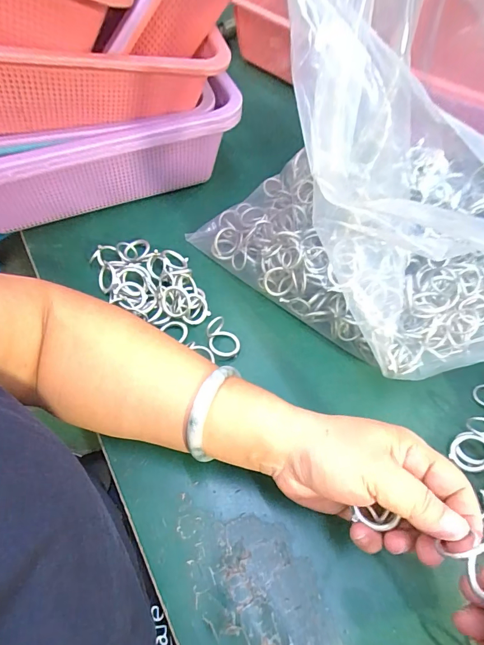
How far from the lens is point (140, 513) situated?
0.834 feet

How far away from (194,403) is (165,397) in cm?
2.0

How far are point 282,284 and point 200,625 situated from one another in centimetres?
27.6

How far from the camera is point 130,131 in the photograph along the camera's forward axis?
35.2cm

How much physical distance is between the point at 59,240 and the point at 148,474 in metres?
0.264

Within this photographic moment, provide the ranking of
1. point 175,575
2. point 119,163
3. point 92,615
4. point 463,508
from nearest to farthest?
point 92,615 → point 463,508 → point 175,575 → point 119,163

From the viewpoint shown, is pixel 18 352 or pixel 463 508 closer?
pixel 463 508

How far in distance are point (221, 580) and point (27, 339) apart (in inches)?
8.02

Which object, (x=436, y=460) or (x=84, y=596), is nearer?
(x=84, y=596)

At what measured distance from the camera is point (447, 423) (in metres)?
0.317

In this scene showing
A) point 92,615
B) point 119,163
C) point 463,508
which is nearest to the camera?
point 92,615

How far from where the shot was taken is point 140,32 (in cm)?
33.2

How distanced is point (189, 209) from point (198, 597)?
37.4cm

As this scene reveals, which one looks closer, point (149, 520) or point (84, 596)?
point (84, 596)

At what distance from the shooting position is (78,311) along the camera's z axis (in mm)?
261

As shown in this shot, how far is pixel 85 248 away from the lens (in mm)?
395

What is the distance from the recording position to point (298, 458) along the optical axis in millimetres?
215

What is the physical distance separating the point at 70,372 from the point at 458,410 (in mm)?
307

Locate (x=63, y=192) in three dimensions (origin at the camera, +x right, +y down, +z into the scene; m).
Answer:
(-0.169, -0.118, 0.373)

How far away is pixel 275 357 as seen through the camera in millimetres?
340

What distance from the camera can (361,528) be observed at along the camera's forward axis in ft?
0.710

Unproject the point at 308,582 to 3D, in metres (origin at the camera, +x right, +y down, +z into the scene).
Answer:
(0.045, 0.176, 0.237)

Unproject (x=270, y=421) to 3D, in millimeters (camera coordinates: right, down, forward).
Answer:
(17, 62, 227)
